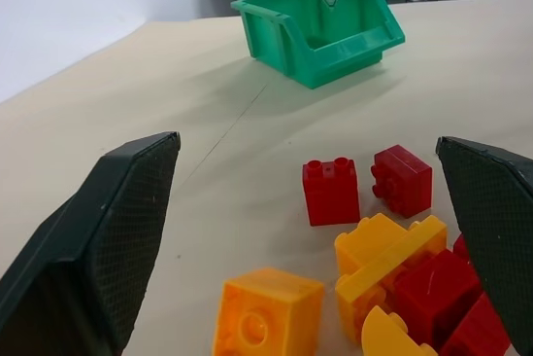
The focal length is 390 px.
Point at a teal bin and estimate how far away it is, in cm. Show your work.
Pixel: (317, 35)
Edge pixels: (250, 54), (385, 2)
Span in the image = √((385 − 250)² + (54 − 2)²) = 145 px
Real span ≈ 18.7 cm
Distance from the camera = focal length × real span ÷ span in the image = 390 × 18.7 ÷ 145 = 50.3 cm
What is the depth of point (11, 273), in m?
0.056
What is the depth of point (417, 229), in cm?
18.8
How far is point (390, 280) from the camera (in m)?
0.172
